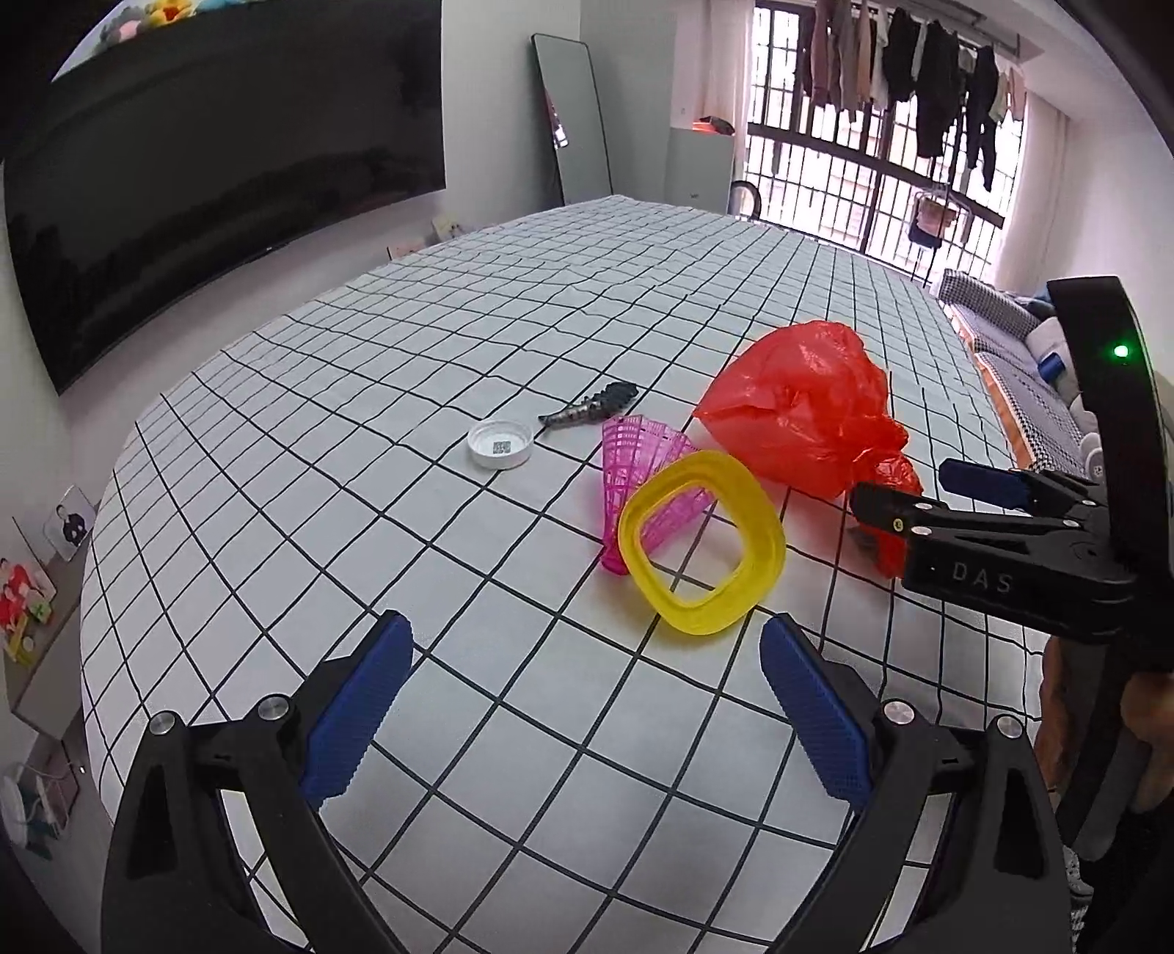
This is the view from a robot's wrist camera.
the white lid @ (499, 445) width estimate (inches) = 1.6
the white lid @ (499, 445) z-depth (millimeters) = 272
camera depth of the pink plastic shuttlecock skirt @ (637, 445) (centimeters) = 21.5
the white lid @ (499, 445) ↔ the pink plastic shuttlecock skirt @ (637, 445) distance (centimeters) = 9.7
